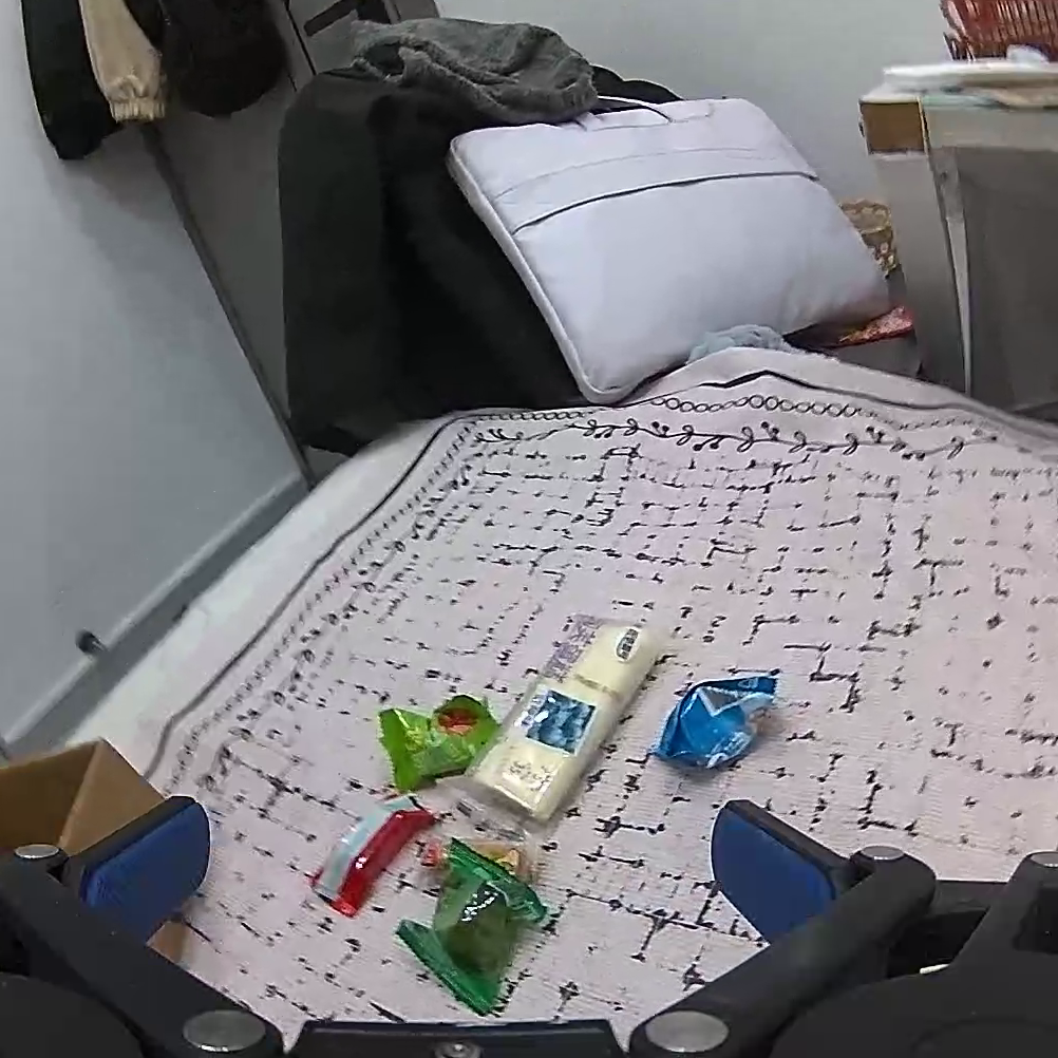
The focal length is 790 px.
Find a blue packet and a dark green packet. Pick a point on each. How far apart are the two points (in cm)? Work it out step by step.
Blue packet: pixel (716, 716), depth ≈ 32.8 cm
Dark green packet: pixel (478, 922), depth ≈ 29.3 cm
Offset in the image plane ≈ 12.9 cm
Depth offset = 32.8 − 29.3 = 3.5 cm
Total distance = √(offset in the image plane² + depth offset²) = √(12.9² + 3.5²) = 13.4 cm
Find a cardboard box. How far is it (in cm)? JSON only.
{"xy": [14, 816], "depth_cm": 41.4}
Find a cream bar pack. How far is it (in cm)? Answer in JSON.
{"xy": [573, 721], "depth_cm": 36.5}
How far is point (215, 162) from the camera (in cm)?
132.7
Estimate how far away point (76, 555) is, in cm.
143.7
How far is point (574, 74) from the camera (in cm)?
63.2
